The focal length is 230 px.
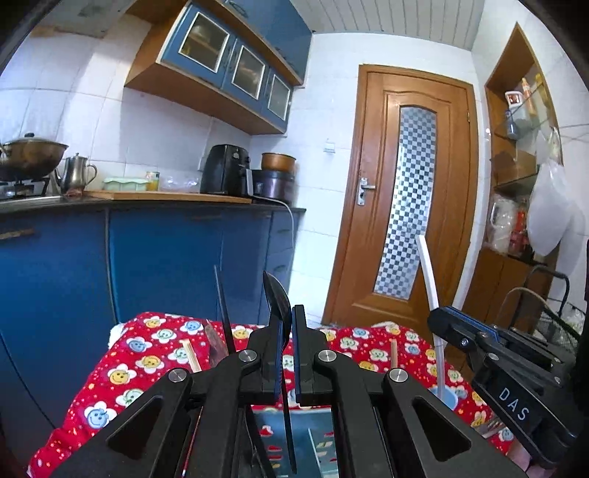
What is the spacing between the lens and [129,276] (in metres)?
0.510

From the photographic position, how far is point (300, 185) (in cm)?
151.7

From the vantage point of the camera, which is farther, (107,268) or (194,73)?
(194,73)

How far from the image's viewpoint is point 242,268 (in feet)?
3.422

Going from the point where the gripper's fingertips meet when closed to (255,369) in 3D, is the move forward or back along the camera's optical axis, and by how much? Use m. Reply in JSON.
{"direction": "back", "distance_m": 0.057}

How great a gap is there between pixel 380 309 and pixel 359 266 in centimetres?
33.2

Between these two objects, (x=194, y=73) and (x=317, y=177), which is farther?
(x=317, y=177)

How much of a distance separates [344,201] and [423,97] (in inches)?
37.88

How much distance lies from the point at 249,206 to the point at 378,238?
0.847 metres

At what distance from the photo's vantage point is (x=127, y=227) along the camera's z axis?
476 mm

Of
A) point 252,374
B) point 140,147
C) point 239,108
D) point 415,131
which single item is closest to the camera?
point 252,374

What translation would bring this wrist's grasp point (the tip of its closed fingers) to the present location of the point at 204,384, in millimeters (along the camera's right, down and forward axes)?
(-29, 11, -65)

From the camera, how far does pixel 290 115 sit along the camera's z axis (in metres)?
1.463

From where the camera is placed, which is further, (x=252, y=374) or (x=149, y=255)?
(x=149, y=255)

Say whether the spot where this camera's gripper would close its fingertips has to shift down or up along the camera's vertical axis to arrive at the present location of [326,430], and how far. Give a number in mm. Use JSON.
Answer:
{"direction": "down", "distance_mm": 96}

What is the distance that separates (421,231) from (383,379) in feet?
4.692

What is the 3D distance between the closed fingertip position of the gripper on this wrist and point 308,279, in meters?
1.474

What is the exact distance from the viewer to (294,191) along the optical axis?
5.060ft

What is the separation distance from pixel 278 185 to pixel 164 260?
0.889 meters

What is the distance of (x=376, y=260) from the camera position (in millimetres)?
1384

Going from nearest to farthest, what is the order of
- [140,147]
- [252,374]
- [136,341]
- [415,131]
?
[252,374] → [136,341] → [140,147] → [415,131]

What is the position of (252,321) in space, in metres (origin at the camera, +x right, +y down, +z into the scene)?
(-0.213, 0.399, 1.248)

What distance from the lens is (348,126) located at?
52.00 inches

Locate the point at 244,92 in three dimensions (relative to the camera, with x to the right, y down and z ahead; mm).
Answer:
(-238, -852, 984)

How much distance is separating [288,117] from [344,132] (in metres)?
0.434

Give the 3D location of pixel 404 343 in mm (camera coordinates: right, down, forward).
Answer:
(231, 184, 388)

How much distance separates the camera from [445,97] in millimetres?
992
